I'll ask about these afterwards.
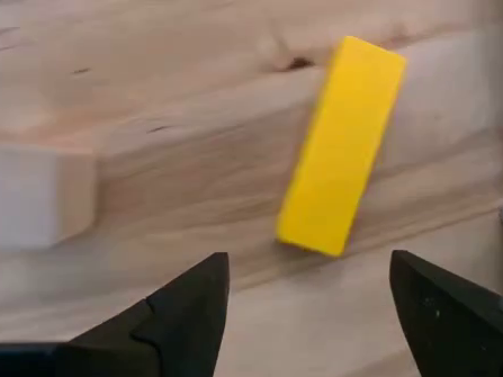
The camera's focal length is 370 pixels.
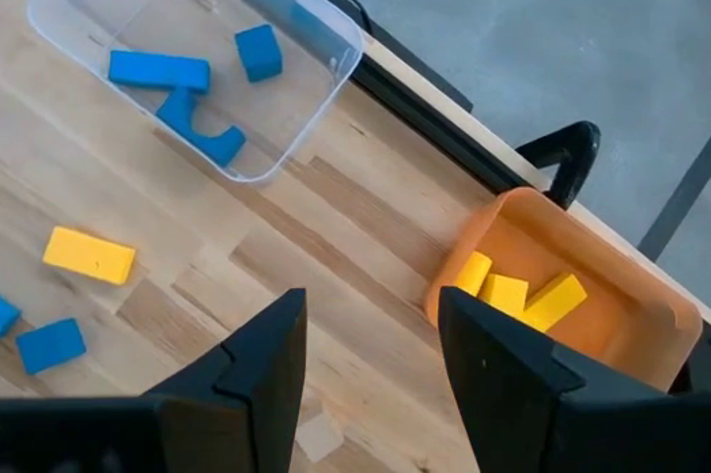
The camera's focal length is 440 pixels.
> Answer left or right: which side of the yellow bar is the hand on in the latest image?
right
